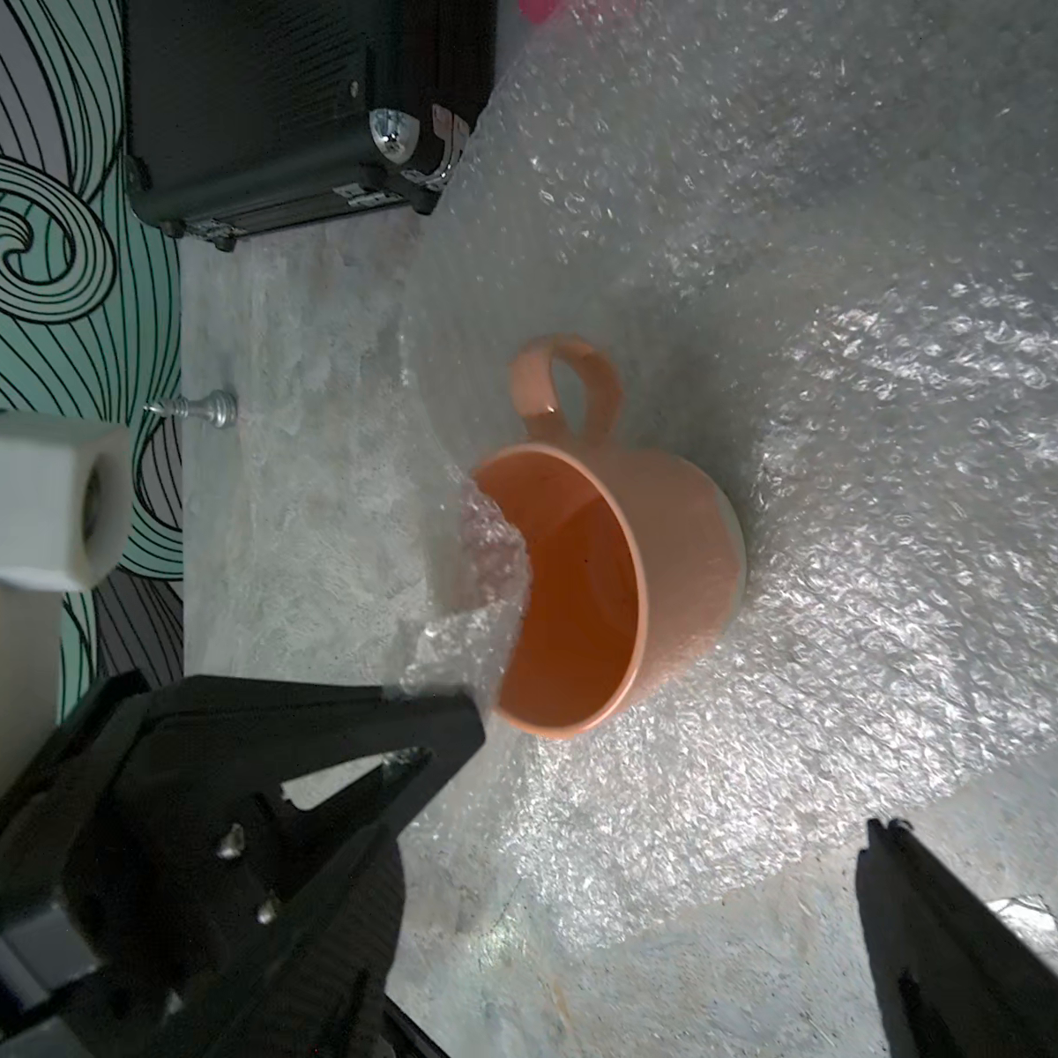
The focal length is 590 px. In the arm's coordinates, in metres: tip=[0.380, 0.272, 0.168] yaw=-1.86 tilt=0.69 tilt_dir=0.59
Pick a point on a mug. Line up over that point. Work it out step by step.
Mug: pixel (672, 569)
Going straight down, the gripper lands at: (844, 647)
Offset right in the picture ≈ -0.037 m
Offset up in the picture ≈ 0.033 m
Picture right, in the arm's axes = (cos(yaw), sin(yaw)) = (cos(-1.86), sin(-1.86)) = (-0.285, -0.958)
Picture up, in the arm's axes = (-sin(yaw), cos(yaw)) = (0.958, -0.285)
Move = offset right × picture right + offset up × picture up = -0.037 × (-0.285, -0.958) + 0.033 × (0.958, -0.285) = (0.042, 0.026) m
Goal = tip + move = (0.380, 0.272) + (0.042, 0.026) = (0.422, 0.298) m
Distance to move = √(0.042² + 0.026²) = 0.049 m
Lined up before moving (within 0.02 m)? 0.049 ≥ 0.02, so no
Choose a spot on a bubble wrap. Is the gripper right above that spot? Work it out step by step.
Bubble wrap: pixel (947, 413)
Going straight down, the gripper lands at: (844, 647)
Offset right in the picture ≈ 0.033 m
Offset up in the picture ≈ 0.083 m
Picture right, in the arm's axes = (cos(yaw), sin(yaw)) = (cos(-1.86), sin(-1.86)) = (-0.285, -0.958)
Picture up, in the arm's axes = (-sin(yaw), cos(yaw)) = (0.958, -0.285)
Move = offset right × picture right + offset up × picture up = 0.033 × (-0.285, -0.958) + 0.083 × (0.958, -0.285) = (0.070, -0.055) m
Goal = tip + move = (0.380, 0.272) + (0.070, -0.055) = (0.450, 0.217) m
Distance to move = √(0.070² + (-0.055)²) = 0.089 m
Lined up (within 0.02 m)? 0.089 ≥ 0.02, so no
